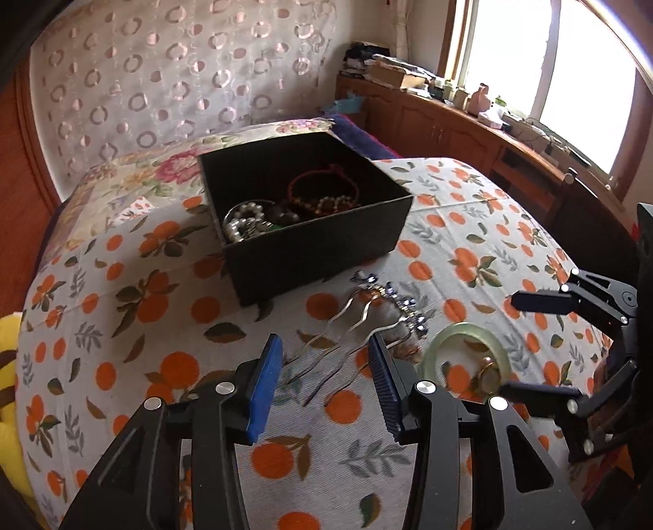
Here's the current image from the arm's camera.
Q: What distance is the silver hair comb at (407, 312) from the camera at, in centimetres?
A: 16.6 cm
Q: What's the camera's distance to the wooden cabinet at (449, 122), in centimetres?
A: 109.0 cm
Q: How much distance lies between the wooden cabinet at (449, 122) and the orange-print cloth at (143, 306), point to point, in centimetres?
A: 154.0 cm
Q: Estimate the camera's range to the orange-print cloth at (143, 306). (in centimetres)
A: 14.8 cm
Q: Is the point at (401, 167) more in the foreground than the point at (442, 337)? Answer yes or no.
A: No
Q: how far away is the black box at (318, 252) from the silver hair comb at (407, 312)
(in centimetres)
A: 7.3 cm
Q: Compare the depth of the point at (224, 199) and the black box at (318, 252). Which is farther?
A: The point at (224, 199)
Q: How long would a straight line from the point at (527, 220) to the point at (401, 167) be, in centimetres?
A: 21.3 cm
